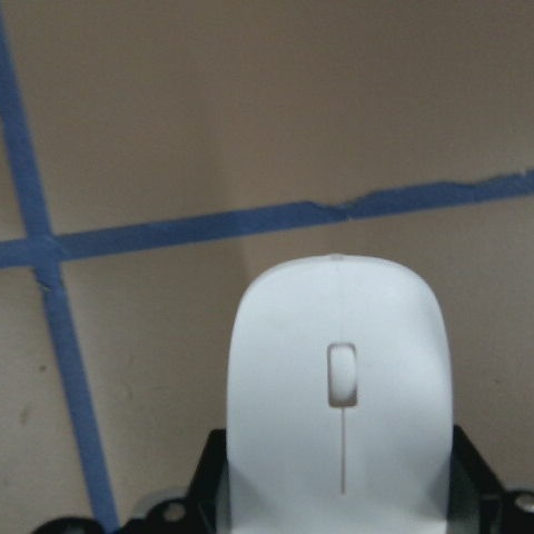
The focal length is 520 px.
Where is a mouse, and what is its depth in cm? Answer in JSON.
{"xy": [339, 375], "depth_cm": 13.6}
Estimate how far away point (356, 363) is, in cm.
13.7
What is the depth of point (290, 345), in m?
0.14
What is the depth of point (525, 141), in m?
0.21
